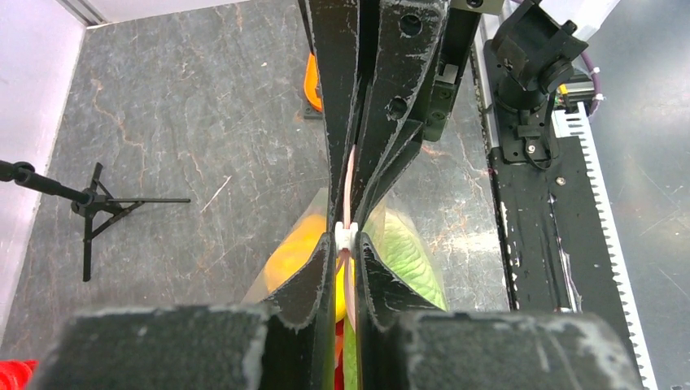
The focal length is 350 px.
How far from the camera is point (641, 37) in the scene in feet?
1.611

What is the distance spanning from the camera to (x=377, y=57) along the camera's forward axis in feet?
0.430

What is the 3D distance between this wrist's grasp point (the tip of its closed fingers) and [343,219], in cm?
1.7

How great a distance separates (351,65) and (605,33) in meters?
0.549

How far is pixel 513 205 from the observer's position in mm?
448

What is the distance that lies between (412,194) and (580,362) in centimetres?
45.0

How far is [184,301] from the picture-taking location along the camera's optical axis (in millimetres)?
478

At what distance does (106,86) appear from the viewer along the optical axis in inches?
24.55

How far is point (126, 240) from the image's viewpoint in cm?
52.1

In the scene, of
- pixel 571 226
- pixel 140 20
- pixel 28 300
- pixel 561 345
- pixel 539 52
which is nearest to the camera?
pixel 561 345

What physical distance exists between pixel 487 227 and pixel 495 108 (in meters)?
0.167

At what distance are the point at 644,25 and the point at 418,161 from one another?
0.378 m

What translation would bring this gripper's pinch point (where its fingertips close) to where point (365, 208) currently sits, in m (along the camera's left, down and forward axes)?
(-0.009, -0.013, 0.024)

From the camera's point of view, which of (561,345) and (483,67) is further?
(483,67)

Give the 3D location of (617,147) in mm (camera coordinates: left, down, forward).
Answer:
(-346, -63, 450)

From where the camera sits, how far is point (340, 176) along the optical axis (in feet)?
0.529

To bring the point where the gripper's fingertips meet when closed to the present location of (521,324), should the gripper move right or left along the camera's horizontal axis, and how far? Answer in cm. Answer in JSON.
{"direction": "right", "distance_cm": 1.8}

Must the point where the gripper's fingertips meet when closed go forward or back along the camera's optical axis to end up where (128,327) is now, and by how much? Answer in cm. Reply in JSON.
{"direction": "back", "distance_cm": 11.7}

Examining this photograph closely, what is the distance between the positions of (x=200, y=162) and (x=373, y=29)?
18.80 inches

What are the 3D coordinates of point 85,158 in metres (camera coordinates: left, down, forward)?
(0.443, -0.064, 0.581)

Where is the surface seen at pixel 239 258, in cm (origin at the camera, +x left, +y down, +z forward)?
(15.3, 8.7, 48.5)

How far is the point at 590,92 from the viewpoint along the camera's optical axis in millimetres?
477

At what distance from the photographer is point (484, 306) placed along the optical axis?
1.374 feet

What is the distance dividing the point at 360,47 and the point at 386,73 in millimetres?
14

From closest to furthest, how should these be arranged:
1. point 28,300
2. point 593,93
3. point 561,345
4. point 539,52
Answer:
point 561,345, point 539,52, point 593,93, point 28,300

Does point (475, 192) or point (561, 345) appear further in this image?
point (475, 192)

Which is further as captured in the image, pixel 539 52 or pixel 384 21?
pixel 539 52
